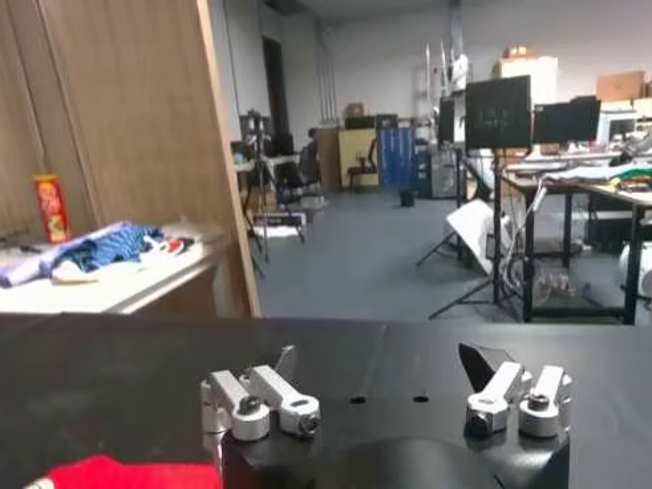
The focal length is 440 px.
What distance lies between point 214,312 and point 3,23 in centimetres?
140.3

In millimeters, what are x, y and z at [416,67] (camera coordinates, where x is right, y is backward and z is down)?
(1529, -7287, -2977)

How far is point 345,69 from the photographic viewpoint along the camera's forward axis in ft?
24.899

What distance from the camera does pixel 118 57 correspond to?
1.427 m

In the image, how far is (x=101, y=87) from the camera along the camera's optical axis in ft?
4.781

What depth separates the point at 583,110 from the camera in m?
3.452

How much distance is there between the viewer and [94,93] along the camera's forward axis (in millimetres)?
1464

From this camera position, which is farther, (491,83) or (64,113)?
(491,83)

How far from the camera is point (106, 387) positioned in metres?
0.522

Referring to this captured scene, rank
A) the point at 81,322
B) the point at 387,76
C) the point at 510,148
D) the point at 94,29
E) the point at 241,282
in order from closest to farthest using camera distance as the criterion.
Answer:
the point at 81,322 < the point at 241,282 < the point at 94,29 < the point at 510,148 < the point at 387,76

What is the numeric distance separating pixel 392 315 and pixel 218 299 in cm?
145.4

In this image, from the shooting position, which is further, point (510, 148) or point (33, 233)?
point (510, 148)

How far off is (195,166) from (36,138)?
0.790m

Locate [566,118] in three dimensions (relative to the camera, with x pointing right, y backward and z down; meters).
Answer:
(2.006, -3.500, -1.046)

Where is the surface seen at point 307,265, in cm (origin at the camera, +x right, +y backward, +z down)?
(-15.1, -376.4, 17.7)

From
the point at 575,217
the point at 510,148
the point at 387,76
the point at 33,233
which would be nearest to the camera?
the point at 33,233

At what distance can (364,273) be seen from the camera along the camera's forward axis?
11.173 ft

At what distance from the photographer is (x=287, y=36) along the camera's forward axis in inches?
305.95

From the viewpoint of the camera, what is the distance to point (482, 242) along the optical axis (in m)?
3.105

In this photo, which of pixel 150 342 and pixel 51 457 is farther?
pixel 150 342

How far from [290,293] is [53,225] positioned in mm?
1885

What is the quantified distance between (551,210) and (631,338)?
4123mm

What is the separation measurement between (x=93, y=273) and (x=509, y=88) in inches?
71.49
